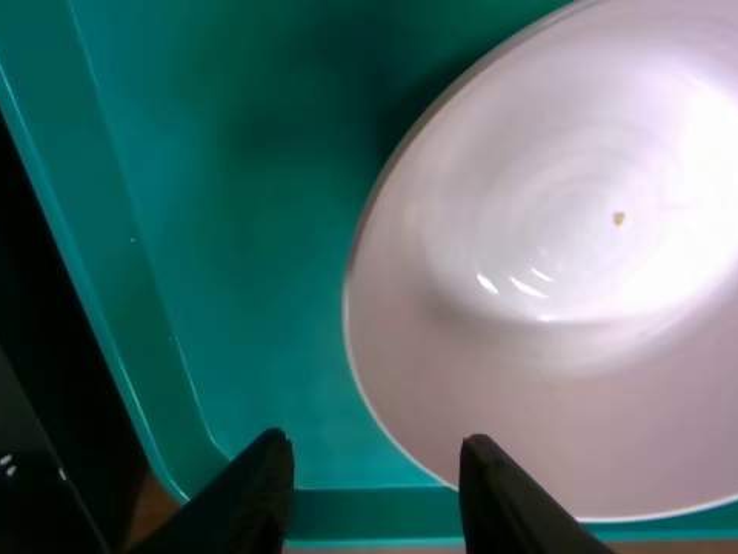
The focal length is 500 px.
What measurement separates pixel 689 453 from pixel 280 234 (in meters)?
0.123

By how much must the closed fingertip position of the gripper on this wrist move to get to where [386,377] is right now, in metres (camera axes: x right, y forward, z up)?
(0.003, 0.025, 0.010)

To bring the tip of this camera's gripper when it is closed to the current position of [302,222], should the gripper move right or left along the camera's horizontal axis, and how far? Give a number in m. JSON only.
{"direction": "left", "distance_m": 0.020}

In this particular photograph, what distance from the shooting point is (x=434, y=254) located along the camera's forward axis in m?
0.137

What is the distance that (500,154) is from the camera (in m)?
0.125

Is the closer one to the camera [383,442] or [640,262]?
[640,262]

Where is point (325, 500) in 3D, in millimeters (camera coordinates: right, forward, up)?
(-17, 192, -86)

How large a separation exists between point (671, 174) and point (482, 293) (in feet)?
0.188

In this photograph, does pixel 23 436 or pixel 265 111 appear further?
pixel 23 436

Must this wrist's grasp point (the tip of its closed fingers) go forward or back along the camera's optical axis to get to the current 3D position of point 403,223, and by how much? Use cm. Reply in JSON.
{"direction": "forward", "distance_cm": 3.5}

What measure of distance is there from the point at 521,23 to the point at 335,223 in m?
0.068

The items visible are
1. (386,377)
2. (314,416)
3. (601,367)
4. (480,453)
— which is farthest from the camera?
(314,416)

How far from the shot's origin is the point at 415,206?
0.426 feet

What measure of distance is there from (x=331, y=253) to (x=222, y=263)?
33 mm

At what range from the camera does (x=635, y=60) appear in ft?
0.363

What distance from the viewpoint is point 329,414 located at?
17.6 centimetres

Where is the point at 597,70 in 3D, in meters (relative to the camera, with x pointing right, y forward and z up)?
(0.052, 0.113, 0.047)

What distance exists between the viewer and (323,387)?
0.170 metres

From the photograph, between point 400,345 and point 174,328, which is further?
point 174,328

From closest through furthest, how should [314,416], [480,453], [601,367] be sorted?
[480,453] < [601,367] < [314,416]

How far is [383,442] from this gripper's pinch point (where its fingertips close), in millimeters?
89

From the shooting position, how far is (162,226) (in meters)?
0.145

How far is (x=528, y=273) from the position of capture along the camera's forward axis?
14.1cm

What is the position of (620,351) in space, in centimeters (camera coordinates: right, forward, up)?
(7.5, 14.7, -2.2)

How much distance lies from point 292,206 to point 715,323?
0.397 feet

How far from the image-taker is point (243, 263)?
14.9 cm

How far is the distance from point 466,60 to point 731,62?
5.8cm
